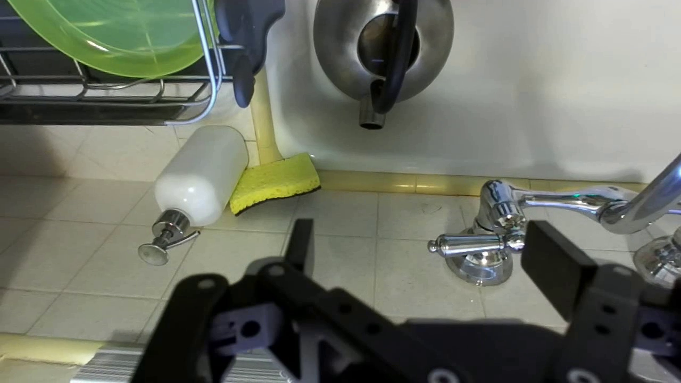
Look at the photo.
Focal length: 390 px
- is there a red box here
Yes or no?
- no
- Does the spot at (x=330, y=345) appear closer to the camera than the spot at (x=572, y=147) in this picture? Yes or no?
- yes
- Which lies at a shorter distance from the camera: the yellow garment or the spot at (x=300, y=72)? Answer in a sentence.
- I don't see a yellow garment.
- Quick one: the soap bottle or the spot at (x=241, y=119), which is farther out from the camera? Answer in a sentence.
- The spot at (x=241, y=119) is the more distant one.
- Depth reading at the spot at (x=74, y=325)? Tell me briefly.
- 38.0 centimeters from the camera.
